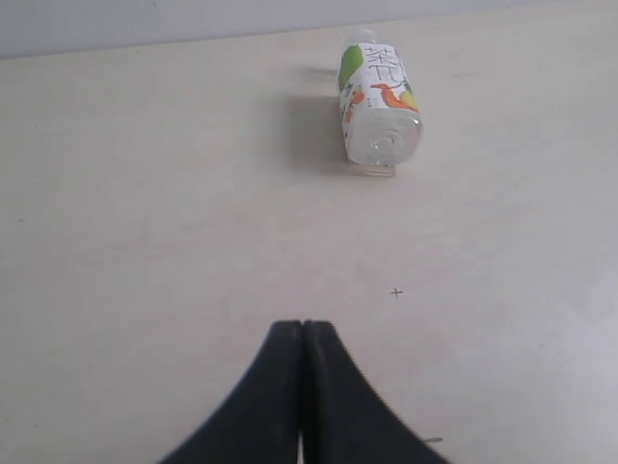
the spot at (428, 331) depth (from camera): 0.376 m.
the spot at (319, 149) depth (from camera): 0.502 m.
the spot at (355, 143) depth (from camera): 0.465 m.
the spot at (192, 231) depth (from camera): 0.412 m.
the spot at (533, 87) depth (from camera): 0.631 m.
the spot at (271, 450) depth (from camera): 0.070 m.
